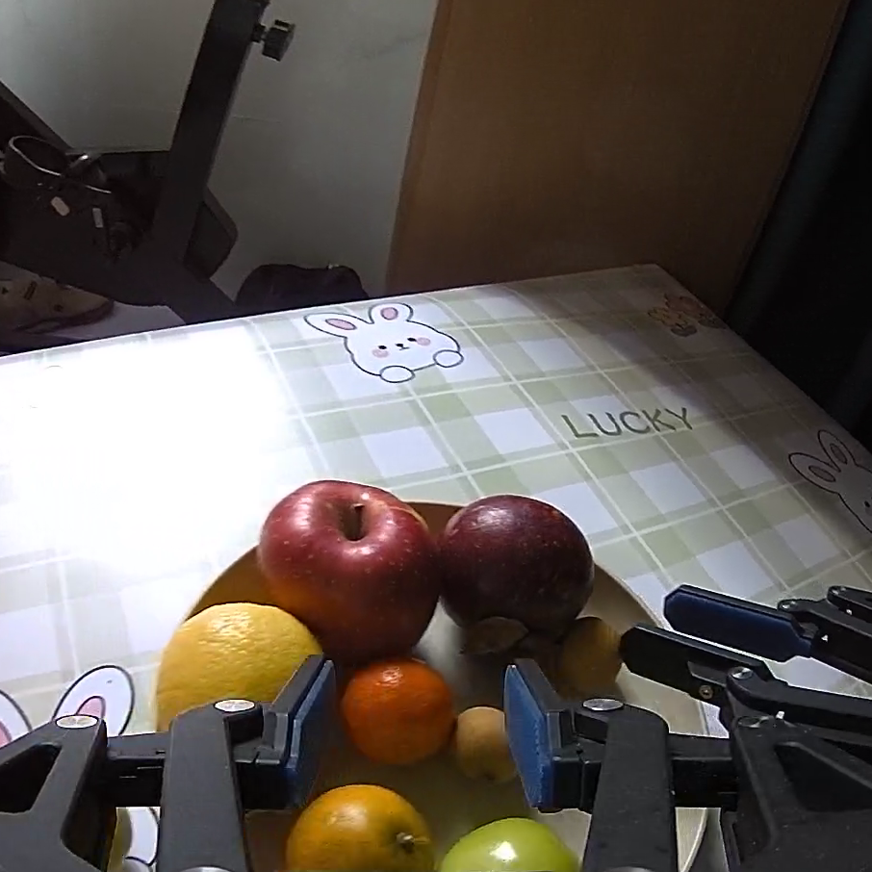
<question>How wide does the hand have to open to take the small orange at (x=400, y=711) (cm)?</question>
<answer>4 cm</answer>
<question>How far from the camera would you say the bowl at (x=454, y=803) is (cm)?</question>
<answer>23 cm</answer>
